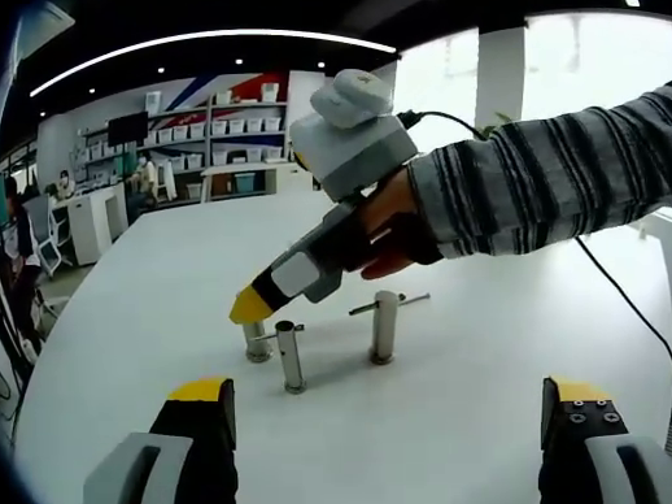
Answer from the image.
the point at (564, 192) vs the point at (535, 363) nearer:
The point at (564, 192).
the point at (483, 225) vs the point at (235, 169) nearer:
The point at (483, 225).
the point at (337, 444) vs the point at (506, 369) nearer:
The point at (337, 444).
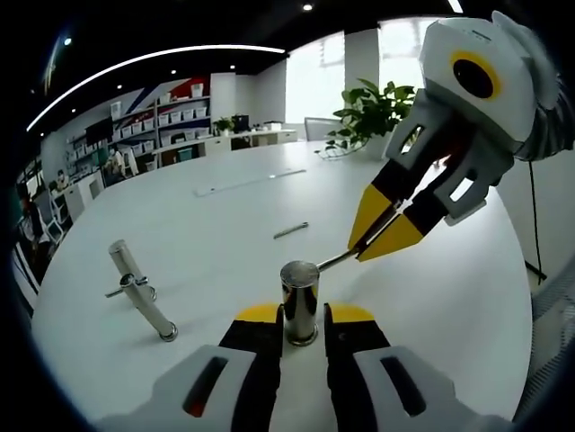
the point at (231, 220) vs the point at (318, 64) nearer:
The point at (231, 220).
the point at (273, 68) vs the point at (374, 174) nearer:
The point at (374, 174).
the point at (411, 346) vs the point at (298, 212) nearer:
The point at (411, 346).
